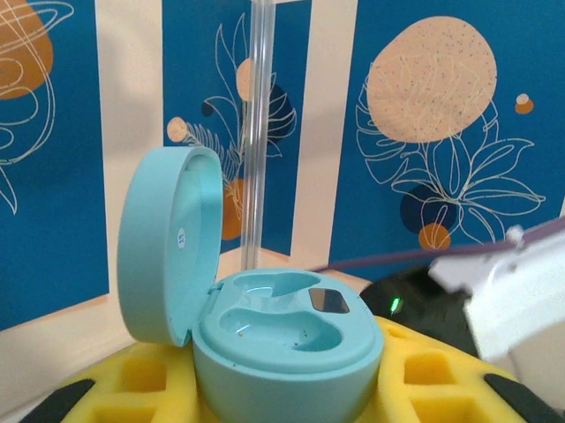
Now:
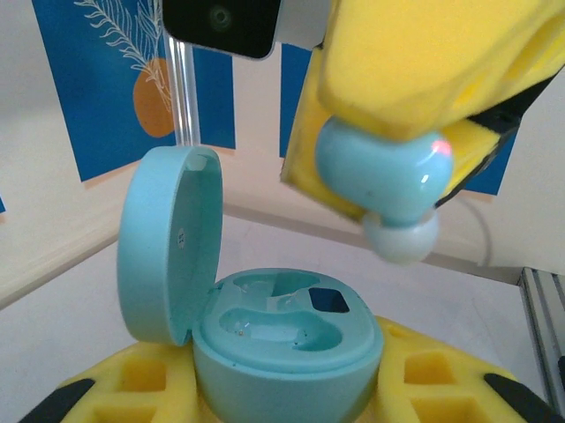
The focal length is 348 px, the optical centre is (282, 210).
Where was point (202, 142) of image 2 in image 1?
[262, 246]
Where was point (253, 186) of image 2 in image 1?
hidden
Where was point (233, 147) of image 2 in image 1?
[288, 254]
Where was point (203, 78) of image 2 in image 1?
[270, 196]
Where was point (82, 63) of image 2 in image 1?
hidden
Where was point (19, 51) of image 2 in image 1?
hidden
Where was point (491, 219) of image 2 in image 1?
[525, 352]
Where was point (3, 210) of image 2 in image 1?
[108, 292]
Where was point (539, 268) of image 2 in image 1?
out of view
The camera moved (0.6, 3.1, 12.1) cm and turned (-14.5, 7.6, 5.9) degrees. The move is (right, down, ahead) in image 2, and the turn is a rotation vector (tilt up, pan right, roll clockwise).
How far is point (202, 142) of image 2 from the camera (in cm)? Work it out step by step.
In image 1: (262, 246)
Lens distortion: small
With the camera's turn undone = (262, 246) rotated by (14.5, -7.6, -5.9) degrees = (214, 162)
Shift in y = 162 - 142 = 20 px
Pixels from centre = 162 - 210 = -48 px
Depth = (focal length * move down - pixels from centre * move ahead) / shift = (348 * 3.1 - (-48) * 12.1) / 20 = (1078.8 - (-580.8)) / 20 = 1659.6 / 20 = 83.0 cm
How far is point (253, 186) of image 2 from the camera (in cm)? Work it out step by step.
In image 1: hidden, so can't triangulate
Estimated depth ≈ 81.0 cm
